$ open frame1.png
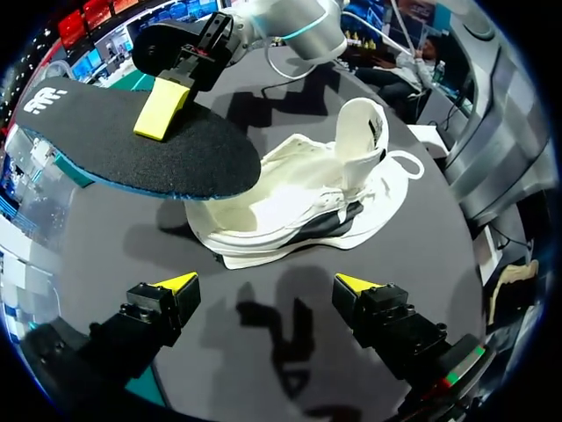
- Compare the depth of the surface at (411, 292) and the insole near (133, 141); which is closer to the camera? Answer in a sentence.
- From the camera's viewpoint, the closer of the surface at (411, 292) and the insole near (133, 141) is the insole near (133, 141).
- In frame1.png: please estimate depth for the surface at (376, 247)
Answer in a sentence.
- Along the camera's viewing axis, the surface at (376, 247) is 22.9 centimetres out.
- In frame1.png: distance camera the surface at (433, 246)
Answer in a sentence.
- The estimated depth of the surface at (433, 246) from the camera is 21.9 centimetres.
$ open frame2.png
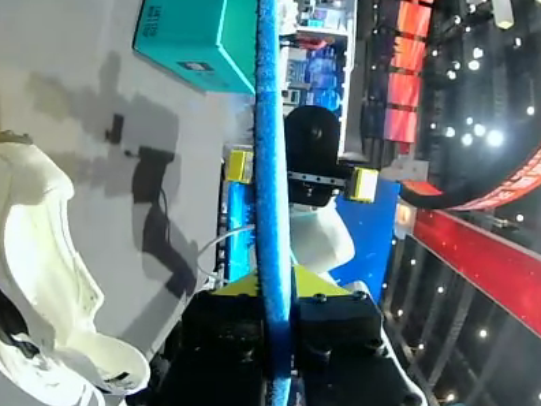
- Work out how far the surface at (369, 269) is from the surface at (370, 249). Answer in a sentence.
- The actual distance between the surface at (369, 269) and the surface at (370, 249) is close to 19.1 centimetres.
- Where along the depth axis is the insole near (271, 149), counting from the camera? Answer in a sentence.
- From the lens, the insole near (271, 149) is about 8.1 centimetres away.
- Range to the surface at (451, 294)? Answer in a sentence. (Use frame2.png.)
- Along the camera's viewing axis, the surface at (451, 294) is 521.1 centimetres out.
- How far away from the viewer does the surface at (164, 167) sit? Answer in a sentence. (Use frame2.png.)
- The z-distance from the camera to the surface at (164, 167) is 56.2 centimetres.
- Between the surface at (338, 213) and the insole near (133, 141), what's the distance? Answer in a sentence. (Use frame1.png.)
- Taking depth into account, the surface at (338, 213) and the insole near (133, 141) are 18.2 centimetres apart.
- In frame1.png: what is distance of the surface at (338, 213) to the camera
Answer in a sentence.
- The depth of the surface at (338, 213) is 17.7 centimetres.
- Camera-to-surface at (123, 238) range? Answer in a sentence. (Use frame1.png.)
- The camera's distance to the surface at (123, 238) comes out to 25.0 centimetres.
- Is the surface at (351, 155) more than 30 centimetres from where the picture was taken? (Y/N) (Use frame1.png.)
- N
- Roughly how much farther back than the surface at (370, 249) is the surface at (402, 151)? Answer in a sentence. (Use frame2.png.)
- The distance from the camera to the surface at (402, 151) exceeds that to the surface at (370, 249) by 411.5 centimetres.
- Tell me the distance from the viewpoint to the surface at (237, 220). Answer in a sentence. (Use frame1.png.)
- Relative to the camera, the surface at (237, 220) sits at a depth of 16.5 centimetres.
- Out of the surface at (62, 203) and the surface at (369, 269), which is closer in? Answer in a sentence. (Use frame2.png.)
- Of the surface at (62, 203) and the surface at (369, 269), the shallower in depth is the surface at (62, 203).
